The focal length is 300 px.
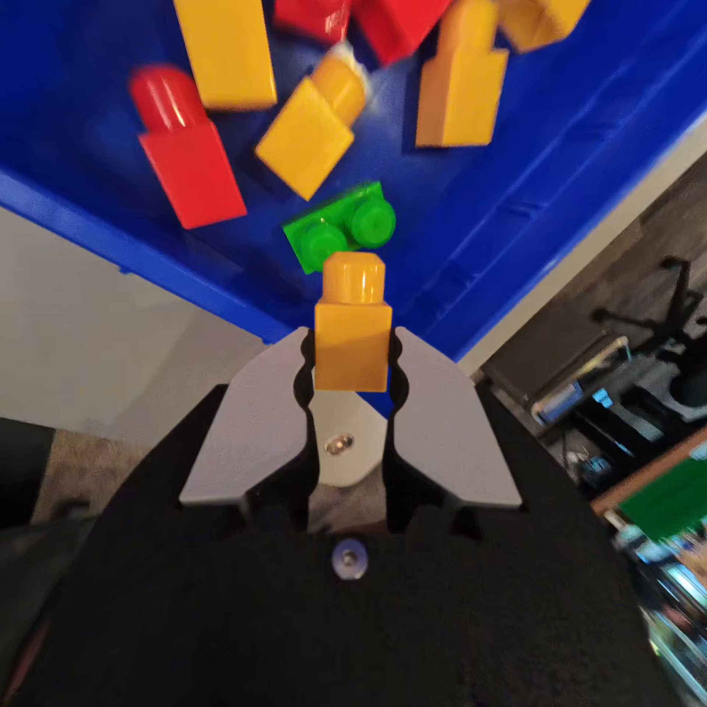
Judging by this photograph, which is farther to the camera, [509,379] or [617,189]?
[509,379]

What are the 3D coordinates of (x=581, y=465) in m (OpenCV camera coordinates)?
(2.036, 1.002, 2.643)

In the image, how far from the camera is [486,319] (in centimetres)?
15.5

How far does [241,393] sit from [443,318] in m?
0.124

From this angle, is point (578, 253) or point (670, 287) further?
point (670, 287)

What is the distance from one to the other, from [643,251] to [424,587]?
6.526 feet

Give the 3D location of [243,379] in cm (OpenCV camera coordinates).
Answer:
(-3.5, 0.8, 9.5)

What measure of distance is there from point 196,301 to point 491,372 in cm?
137.2

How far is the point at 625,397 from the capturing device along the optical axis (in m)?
1.897

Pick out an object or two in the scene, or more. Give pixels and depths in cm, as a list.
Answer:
- green two-stud block [340, 225]: 17.9 cm
- yellow one-stud block [352, 336]: 12.3 cm
- red block [183, 153]: 13.0 cm
- blue bin [497, 237]: 16.7 cm

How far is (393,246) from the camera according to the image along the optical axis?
21.9 centimetres

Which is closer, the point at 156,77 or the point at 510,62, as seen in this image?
the point at 156,77

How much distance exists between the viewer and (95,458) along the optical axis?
1077 mm

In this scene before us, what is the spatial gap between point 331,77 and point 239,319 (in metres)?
0.122

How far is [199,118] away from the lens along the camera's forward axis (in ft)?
0.425

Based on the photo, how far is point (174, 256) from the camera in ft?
0.458

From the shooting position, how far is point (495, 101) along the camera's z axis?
0.519ft

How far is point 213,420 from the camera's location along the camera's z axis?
80 mm
